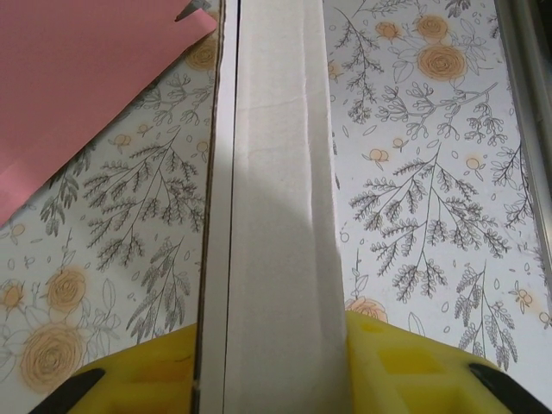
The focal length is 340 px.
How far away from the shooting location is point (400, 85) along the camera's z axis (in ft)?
0.897

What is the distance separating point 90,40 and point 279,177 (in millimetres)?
291

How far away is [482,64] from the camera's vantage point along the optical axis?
0.277 metres

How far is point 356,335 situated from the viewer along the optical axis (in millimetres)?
75

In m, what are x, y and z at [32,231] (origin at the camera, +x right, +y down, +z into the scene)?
(-0.182, 0.018, 0.245)

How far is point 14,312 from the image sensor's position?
224 mm

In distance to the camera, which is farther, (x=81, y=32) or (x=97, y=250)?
(x=81, y=32)

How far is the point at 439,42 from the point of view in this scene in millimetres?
288

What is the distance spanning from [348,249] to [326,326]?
0.153 meters

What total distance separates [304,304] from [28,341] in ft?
0.746

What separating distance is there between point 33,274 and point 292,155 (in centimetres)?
23.5

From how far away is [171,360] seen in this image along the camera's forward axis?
7.2 centimetres

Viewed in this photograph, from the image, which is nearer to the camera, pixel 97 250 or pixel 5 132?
pixel 97 250

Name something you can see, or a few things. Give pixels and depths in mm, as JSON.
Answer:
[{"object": "box", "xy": [276, 216], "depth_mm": 84}]

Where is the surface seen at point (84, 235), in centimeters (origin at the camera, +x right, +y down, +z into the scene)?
(-14.1, 2.0, 24.2)

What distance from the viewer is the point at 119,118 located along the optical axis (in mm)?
279

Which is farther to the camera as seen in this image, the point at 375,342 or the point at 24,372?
the point at 24,372

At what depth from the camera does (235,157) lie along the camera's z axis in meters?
0.088
